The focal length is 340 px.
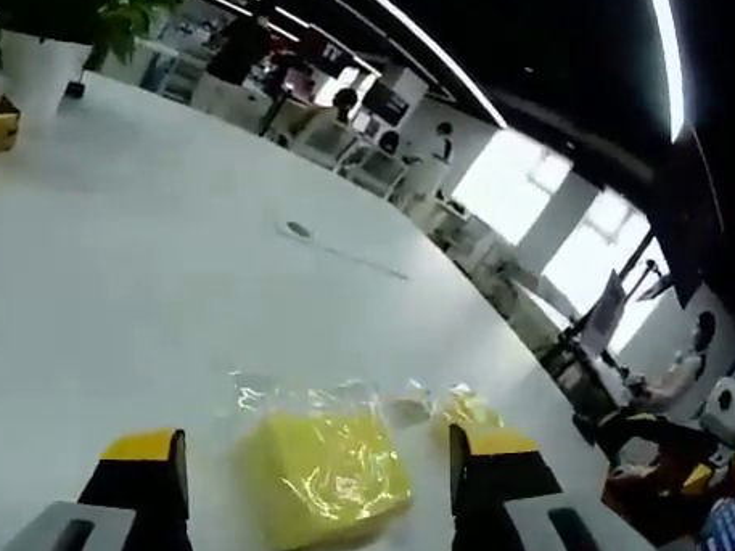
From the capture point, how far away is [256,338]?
0.265 m

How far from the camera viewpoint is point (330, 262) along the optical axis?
1.603ft

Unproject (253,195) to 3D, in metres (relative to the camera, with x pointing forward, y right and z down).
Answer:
(0.515, -0.181, -0.130)

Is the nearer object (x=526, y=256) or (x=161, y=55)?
(x=161, y=55)

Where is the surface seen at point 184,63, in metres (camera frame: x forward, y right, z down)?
(2.147, -1.470, -1.807)

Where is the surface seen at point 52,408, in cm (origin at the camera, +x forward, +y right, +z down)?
(10.6, -15.6, 7.0)

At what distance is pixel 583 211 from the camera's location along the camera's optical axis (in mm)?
4294

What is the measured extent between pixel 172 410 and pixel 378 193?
3366 millimetres

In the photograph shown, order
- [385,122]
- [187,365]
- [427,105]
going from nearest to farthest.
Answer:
[187,365] < [385,122] < [427,105]

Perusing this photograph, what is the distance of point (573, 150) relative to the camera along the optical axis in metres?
4.246

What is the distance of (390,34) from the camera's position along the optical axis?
4.723 meters

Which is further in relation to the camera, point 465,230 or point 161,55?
point 465,230

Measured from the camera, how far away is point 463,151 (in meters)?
5.700

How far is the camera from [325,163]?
2725 millimetres

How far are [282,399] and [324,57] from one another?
3.510 metres

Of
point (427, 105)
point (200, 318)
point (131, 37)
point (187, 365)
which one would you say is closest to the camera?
point (187, 365)

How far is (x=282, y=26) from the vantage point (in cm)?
473.6

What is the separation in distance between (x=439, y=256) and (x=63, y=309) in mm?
1032

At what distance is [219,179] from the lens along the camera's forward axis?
483 mm

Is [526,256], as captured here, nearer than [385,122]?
No

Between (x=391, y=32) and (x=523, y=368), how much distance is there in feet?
18.944

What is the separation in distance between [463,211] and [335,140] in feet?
9.880

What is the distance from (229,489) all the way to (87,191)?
30.6cm
